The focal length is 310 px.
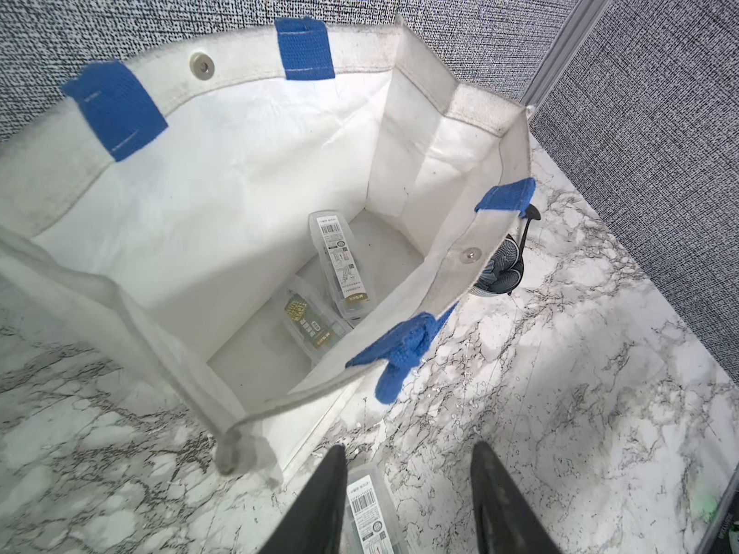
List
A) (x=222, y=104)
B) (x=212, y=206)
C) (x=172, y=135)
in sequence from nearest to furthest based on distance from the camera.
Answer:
(x=172, y=135)
(x=222, y=104)
(x=212, y=206)

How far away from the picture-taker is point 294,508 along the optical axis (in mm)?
69

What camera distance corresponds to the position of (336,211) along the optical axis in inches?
15.78

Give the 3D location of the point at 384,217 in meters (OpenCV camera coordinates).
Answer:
(0.023, -0.075, 0.422)

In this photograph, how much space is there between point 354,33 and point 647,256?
0.709 m

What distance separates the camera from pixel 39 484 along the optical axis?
261 mm

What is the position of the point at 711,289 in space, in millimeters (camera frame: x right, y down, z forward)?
(650, 21, 517)

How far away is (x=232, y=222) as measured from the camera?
11.63 inches

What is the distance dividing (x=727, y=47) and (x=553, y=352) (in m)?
0.526

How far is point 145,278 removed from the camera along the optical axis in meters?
0.227

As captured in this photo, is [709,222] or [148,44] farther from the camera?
[709,222]

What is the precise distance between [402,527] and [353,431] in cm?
9.4

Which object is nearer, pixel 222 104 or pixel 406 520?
pixel 222 104

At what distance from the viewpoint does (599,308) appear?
1.576ft

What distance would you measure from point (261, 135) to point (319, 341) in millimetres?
176

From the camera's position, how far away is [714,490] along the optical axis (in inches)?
14.85

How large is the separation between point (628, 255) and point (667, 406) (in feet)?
0.887

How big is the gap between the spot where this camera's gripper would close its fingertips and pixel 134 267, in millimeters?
206

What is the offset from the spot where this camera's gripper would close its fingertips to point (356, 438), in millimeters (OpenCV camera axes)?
(-23, 103, 224)

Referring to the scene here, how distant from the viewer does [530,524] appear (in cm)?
5.9

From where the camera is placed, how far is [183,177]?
0.230 meters

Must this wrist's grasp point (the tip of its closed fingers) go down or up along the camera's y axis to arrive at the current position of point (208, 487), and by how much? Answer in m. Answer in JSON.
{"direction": "down", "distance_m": 0.116}

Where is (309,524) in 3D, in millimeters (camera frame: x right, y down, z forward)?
(-12, 47, 64)

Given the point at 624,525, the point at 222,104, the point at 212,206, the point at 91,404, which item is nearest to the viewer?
the point at 222,104

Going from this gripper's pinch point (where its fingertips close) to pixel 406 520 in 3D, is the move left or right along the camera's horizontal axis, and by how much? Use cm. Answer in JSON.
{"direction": "right", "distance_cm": 2.6}

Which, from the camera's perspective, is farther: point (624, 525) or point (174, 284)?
point (624, 525)

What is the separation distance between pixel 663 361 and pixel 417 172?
1.686 feet
